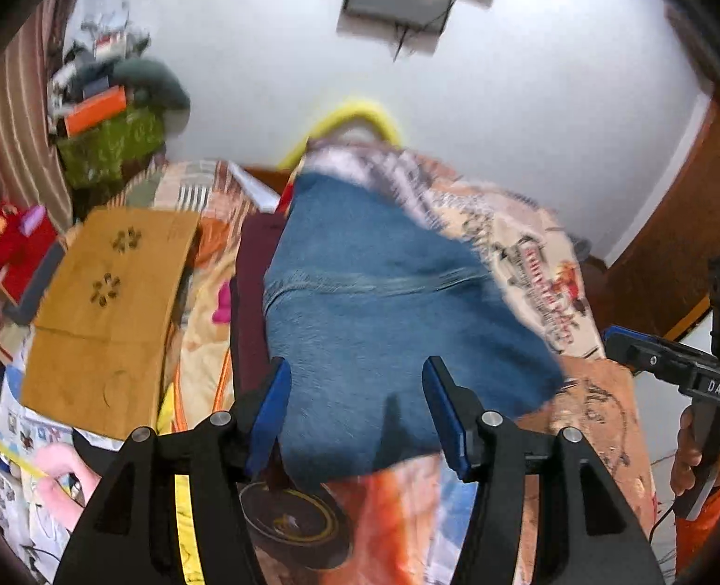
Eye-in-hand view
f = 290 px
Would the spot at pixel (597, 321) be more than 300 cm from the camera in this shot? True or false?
false
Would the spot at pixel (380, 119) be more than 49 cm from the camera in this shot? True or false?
true
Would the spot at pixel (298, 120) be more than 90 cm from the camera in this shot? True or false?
true
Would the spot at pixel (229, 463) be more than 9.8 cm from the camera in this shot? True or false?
false
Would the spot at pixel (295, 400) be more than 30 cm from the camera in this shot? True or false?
false
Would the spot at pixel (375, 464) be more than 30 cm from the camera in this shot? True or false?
false
